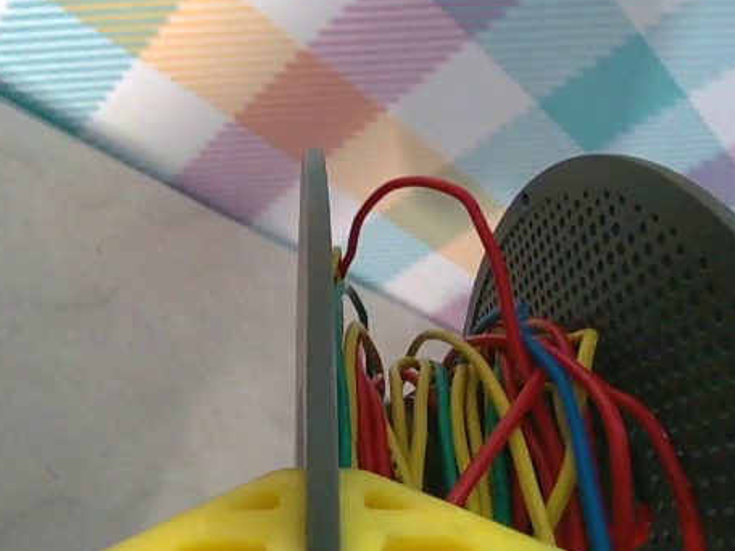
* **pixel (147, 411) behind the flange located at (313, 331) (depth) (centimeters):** 33.6
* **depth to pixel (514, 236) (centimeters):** 18.9
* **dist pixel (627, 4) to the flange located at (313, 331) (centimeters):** 47.4
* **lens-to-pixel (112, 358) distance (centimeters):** 41.0
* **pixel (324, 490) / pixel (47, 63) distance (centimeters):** 47.9
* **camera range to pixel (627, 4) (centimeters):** 46.2
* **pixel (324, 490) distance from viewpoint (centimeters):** 6.7
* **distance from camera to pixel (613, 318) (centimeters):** 14.1
